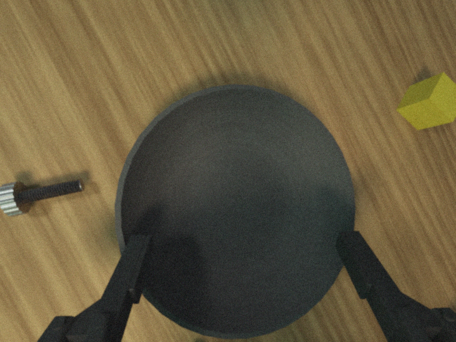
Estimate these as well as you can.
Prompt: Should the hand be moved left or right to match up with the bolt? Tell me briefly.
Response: Left, no doubt.

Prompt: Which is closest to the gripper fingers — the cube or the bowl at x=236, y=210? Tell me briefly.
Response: The bowl is the closer one.

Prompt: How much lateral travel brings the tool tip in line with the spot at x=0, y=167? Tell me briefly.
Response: It comes to 145 millimetres to the left.

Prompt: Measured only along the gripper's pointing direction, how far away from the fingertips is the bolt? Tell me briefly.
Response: About 20 millimetres, forward only.

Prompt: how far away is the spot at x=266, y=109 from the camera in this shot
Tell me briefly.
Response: Its depth is about 171 millimetres.

